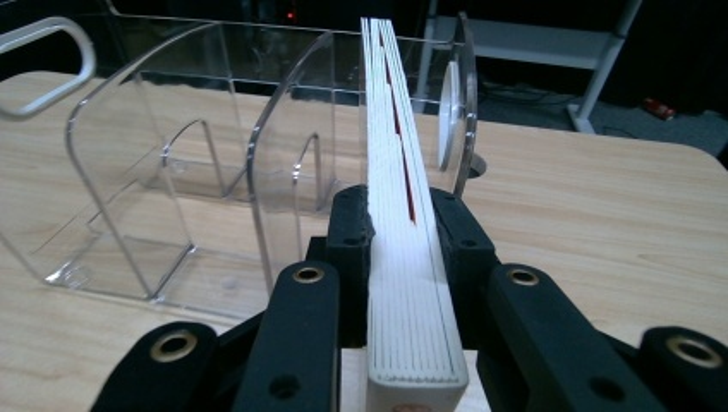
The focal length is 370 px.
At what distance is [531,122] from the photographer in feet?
5.302

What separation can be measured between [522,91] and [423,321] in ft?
6.606

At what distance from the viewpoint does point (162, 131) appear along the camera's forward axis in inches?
8.32

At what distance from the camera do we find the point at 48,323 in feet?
0.719

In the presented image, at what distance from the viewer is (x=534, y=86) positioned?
184.4 centimetres

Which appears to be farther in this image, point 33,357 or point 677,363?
point 33,357

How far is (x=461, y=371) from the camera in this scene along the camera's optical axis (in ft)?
0.216

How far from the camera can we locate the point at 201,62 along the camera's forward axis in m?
0.236

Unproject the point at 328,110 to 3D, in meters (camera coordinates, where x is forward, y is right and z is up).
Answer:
(0.269, -0.025, 0.068)

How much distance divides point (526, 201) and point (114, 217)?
28.8 cm

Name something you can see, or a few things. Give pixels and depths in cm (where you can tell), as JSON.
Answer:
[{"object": "white book", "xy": [404, 258], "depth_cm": 8.5}, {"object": "clear acrylic rack", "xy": [172, 198]}]

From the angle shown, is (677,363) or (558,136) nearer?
(677,363)

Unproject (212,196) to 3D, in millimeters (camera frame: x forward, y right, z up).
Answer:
(305, -124, 7)

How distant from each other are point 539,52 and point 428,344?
5.636 ft

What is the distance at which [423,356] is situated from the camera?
68mm

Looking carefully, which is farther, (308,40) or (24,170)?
(24,170)

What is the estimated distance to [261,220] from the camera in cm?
16.4

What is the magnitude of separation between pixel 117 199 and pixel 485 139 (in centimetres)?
31.9
